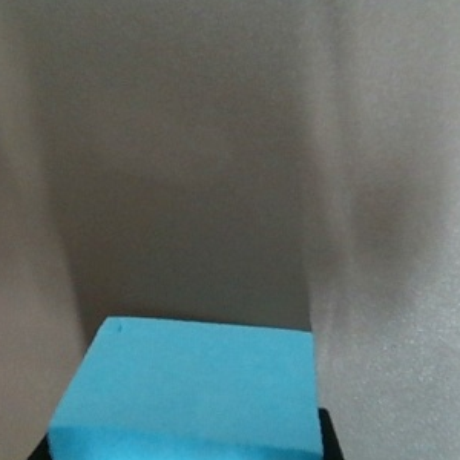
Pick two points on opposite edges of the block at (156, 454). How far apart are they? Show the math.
Real span ~ 5.7 cm
Opposite edges: (52, 454), (321, 454)
Span in pixels = 321 - 52 = 269 px
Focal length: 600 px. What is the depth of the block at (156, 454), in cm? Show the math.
Depth = focal length * real span / span in pixels = 600 * 5.7 / 269 = 12.7 cm
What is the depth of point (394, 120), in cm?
15.3
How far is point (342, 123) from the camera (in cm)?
15.5
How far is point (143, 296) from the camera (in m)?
0.180
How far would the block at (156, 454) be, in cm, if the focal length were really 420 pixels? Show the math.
Depth = focal length * real span / span in pixels = 420 * 5.7 / 269 = 8.9 cm
